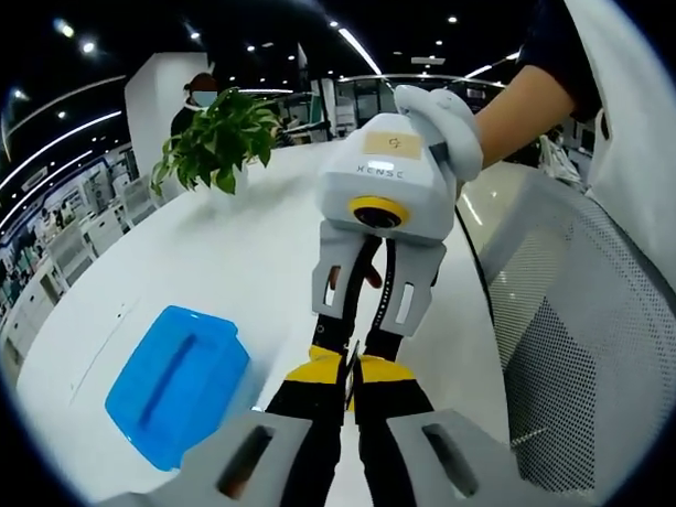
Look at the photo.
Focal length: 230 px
is the spot at pixel (451, 201) behind the spot at pixel (277, 335) depth-wise
(yes/no) No.
Which one is closer to the lens, the spot at pixel (457, 234) or the spot at pixel (288, 72), in this image? The closer one is the spot at pixel (457, 234).
Okay, how far behind the spot at pixel (246, 331) does the spot at pixel (196, 163) sit in mm? I'd say 223 millimetres.
depth of the spot at pixel (537, 218)
[mm] Estimated at 217 millimetres.
I'm wondering how far the spot at pixel (288, 72) is from the spot at pixel (246, 331). [mm] I get 5603 millimetres.
